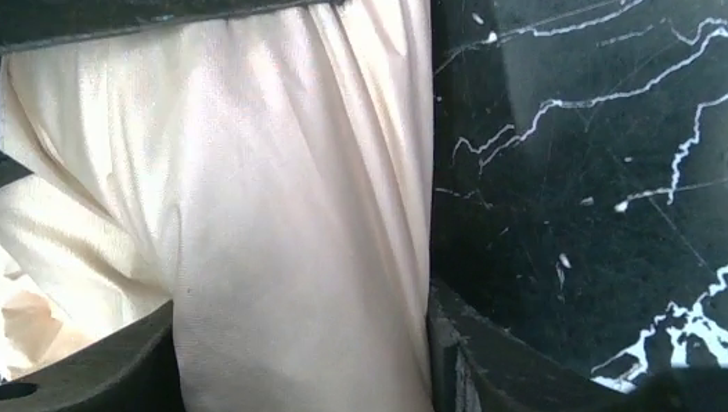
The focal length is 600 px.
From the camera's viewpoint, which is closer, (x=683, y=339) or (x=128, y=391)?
(x=128, y=391)

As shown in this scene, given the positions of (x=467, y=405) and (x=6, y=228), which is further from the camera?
(x=6, y=228)

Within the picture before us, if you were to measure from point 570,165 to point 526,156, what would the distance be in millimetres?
10

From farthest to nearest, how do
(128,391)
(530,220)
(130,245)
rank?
(530,220), (130,245), (128,391)

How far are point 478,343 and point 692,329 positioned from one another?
0.213ft

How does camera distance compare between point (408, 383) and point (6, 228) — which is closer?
point (408, 383)

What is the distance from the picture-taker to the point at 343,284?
0.101 meters

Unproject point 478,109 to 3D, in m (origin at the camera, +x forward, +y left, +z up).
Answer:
(0.144, -0.027, 0.023)

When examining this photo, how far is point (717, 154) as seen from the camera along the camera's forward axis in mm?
123

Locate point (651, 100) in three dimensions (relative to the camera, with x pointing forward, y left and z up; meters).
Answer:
(0.127, -0.060, 0.022)

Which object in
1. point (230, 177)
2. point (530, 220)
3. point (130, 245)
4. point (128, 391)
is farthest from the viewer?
point (530, 220)

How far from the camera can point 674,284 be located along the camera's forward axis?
131mm

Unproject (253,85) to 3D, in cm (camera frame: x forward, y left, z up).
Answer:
(10.1, 1.9, 2.0)

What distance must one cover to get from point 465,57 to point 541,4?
20 millimetres

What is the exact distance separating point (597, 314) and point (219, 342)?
8.8 centimetres

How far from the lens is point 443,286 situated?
0.128 metres

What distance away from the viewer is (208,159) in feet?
0.325

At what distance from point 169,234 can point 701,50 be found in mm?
109

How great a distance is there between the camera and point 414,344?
10.9cm

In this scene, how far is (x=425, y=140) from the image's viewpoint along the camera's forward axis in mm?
119

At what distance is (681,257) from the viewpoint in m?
0.130

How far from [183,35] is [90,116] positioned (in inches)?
1.00

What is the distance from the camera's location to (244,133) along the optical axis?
3.93 inches
